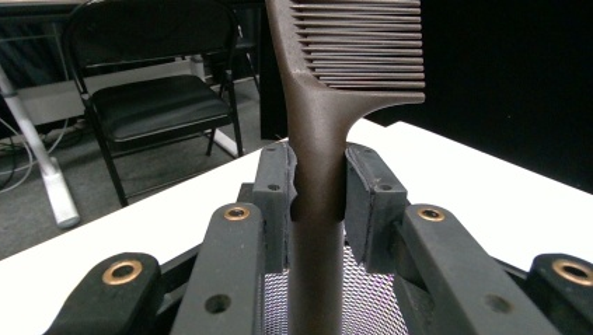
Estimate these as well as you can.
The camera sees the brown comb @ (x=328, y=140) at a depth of 10.0 centimeters.
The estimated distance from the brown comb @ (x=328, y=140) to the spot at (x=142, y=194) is 134.1 centimeters.
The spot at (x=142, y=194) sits 126.5 centimeters from the camera.
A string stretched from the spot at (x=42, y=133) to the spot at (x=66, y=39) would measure 105.5 centimeters.
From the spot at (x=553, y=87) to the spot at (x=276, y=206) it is 96.4 centimeters.
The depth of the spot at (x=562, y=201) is 33.6 centimeters.
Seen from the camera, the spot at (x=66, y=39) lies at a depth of 68.2 centimeters.
